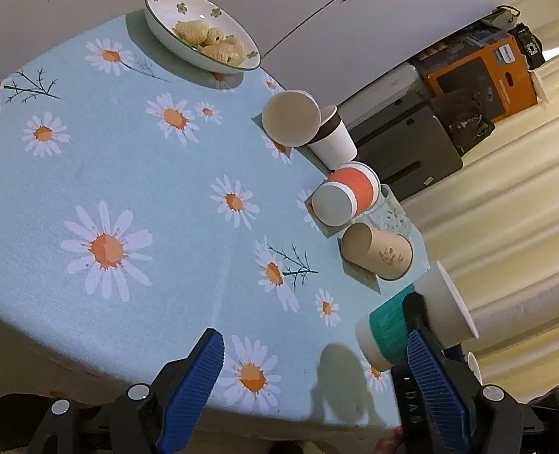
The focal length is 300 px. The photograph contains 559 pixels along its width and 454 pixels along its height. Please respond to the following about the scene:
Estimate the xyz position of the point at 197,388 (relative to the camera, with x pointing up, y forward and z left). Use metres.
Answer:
(-0.051, 0.085, 0.028)

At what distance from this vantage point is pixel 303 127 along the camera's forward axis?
0.375 metres

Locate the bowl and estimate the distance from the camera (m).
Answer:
[200, 30], 0.321 m

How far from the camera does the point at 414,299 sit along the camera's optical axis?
0.671 ft

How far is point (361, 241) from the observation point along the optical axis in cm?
36.0

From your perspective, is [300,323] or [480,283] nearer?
[300,323]

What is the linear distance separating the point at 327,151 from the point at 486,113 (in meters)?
1.184

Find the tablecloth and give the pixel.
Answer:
(74, 183)

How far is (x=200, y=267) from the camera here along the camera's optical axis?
0.218 meters

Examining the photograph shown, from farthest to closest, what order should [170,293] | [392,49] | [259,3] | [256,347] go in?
[392,49] → [259,3] → [256,347] → [170,293]

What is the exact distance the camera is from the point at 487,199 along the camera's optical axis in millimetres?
1098

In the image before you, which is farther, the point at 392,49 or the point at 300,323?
the point at 392,49

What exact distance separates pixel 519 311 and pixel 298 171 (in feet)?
2.961

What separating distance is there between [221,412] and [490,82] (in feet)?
5.362

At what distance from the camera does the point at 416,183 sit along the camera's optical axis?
134.9 centimetres

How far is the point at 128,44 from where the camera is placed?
263mm

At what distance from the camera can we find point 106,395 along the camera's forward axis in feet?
0.489

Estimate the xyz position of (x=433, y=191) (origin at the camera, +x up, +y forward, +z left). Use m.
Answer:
(0.189, 1.344, -0.753)

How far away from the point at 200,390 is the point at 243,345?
12.8 cm
